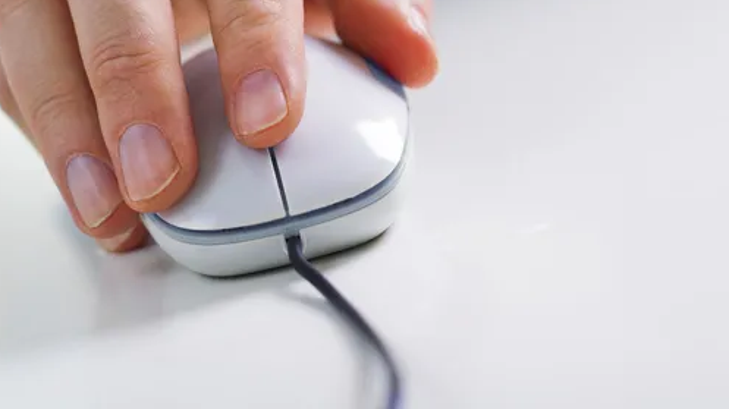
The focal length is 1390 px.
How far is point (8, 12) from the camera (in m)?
0.386
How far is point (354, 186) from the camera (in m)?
0.326
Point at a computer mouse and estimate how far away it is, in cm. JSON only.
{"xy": [289, 173], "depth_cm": 32.6}
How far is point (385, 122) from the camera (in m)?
0.340
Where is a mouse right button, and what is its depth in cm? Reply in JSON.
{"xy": [342, 132], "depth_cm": 33.4}
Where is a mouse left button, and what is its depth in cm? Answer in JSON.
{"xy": [222, 166], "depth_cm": 33.1}
